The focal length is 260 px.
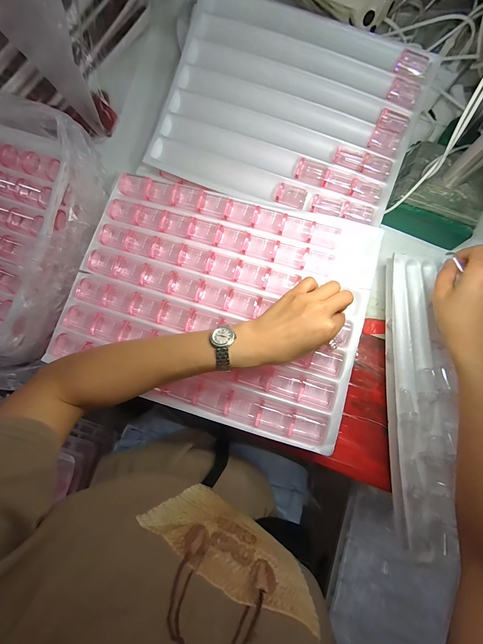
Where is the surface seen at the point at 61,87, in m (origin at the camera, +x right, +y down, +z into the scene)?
(-0.281, -0.368, 0.407)

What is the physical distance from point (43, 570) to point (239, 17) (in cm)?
72.8

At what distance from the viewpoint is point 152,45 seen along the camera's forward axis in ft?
1.685

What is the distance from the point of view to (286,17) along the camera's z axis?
0.440 m

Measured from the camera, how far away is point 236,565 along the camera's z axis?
0.226 metres

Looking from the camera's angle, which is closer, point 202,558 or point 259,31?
point 202,558

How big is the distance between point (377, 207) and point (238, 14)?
40.1 centimetres

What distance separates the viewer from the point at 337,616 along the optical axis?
582 millimetres

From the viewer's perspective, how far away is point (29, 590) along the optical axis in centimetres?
15.3

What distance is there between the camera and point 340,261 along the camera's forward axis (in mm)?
356

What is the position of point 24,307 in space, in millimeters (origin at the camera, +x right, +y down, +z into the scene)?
(-296, -20, 354)

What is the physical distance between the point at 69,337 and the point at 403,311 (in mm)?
461

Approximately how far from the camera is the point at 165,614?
0.172 meters

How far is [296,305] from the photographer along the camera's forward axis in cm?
27.4

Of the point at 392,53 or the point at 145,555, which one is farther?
the point at 392,53

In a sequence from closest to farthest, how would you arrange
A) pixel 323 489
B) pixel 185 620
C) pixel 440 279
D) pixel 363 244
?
1. pixel 185 620
2. pixel 440 279
3. pixel 363 244
4. pixel 323 489

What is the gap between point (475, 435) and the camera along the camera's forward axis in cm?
25.6

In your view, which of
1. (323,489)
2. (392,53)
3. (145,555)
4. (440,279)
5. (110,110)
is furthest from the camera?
(323,489)

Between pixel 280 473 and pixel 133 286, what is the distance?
367 millimetres

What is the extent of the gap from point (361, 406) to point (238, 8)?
0.672 metres

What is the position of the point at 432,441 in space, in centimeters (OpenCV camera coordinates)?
(24.2, 15.1, 33.0)

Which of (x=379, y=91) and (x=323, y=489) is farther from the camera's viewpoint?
(x=323, y=489)

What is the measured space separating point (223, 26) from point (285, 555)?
0.752m
